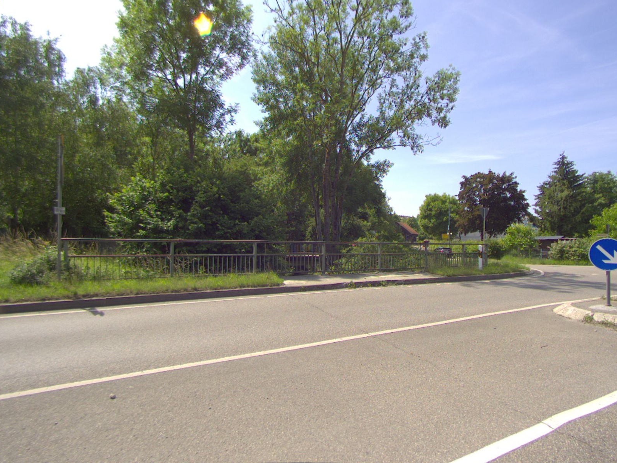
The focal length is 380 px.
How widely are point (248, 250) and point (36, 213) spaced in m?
11.9

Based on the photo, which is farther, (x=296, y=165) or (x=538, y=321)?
(x=296, y=165)

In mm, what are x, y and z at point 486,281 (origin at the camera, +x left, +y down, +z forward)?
(-5689, 1530, 12266)

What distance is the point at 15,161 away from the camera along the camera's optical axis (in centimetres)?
1550

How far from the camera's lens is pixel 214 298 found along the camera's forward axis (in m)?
7.94

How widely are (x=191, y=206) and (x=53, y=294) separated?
17.9 ft

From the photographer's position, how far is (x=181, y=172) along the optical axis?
13.6 meters

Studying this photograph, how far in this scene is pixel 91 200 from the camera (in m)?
23.4

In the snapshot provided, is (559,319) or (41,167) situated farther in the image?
(41,167)

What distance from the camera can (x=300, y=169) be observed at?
23.5m

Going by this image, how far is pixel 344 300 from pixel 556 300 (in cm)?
467

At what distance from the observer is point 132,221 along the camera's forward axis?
1232 centimetres

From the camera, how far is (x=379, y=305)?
25.2ft

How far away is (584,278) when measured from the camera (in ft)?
45.0

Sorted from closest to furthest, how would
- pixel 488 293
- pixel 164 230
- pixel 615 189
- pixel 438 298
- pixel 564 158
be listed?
pixel 438 298 < pixel 488 293 < pixel 164 230 < pixel 564 158 < pixel 615 189

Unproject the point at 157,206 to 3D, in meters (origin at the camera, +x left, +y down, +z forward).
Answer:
(4.94, -0.78, 12.32)

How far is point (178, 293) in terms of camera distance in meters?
8.00

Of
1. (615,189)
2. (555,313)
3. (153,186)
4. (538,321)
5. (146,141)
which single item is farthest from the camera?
(615,189)

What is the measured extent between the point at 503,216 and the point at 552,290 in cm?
5197

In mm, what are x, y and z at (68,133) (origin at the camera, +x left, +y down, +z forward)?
(10734, -4186, 16826)

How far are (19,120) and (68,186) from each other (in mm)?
4741

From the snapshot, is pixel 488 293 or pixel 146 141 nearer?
pixel 488 293

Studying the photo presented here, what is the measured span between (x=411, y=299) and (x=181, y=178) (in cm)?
906
